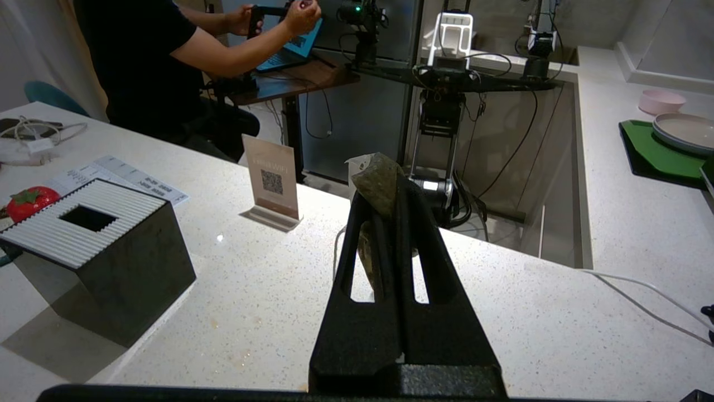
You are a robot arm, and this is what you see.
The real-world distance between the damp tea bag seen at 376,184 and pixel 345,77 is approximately 142.4cm.
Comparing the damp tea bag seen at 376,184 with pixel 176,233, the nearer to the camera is the damp tea bag seen at 376,184.
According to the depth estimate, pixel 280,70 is 147.3cm from the camera.
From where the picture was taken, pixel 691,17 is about 126.8cm away.
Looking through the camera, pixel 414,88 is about 168.7cm away.
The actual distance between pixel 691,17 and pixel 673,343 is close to 138.1cm.
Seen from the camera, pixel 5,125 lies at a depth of 94.9cm.
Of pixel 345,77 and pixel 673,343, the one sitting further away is pixel 345,77.
